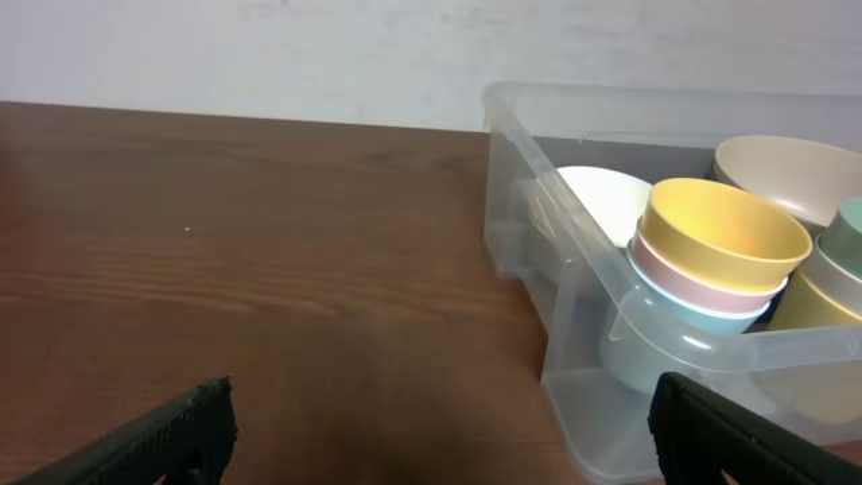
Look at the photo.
Which way must you shift to be aligned with the yellow cup seen at [725, 236]: left or right?
=> right
Given the gripper's current pointing direction, how far ahead of the fingertips is the yellow cup seen at [725, 236]?
=> 144 mm
